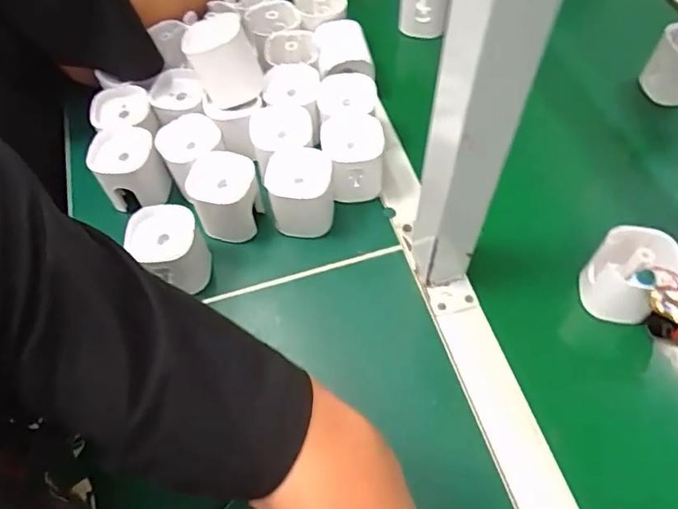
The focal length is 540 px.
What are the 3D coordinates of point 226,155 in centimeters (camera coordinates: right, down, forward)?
(-10.1, -8.8, 48.4)

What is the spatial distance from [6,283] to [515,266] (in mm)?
419

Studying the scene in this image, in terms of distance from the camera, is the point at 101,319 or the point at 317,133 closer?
the point at 101,319

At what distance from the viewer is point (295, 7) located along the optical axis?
23.61 inches

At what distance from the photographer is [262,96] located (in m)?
0.52

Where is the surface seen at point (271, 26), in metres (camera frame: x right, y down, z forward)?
(-0.074, -0.248, 0.591)

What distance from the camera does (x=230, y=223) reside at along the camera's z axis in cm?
49.9

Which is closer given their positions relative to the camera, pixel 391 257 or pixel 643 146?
pixel 391 257

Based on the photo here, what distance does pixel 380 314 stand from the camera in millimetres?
472

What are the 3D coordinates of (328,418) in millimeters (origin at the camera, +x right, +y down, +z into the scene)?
(-5, 76, 251)

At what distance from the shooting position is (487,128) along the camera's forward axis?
316 millimetres

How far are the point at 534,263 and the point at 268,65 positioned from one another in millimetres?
322

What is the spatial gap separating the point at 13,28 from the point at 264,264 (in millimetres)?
298

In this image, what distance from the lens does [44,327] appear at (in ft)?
0.66

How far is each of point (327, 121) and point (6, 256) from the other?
1.155ft

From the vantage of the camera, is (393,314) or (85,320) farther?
(393,314)

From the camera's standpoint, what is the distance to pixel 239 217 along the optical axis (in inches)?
19.50

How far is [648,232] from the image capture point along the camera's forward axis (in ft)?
1.44

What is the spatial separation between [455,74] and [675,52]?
0.768 ft

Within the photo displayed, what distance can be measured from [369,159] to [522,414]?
0.24 meters

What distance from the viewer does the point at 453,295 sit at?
1.551ft

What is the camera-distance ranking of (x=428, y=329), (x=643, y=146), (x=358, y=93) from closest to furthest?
(x=428, y=329), (x=358, y=93), (x=643, y=146)

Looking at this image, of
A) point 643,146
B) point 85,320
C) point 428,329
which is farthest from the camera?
point 643,146
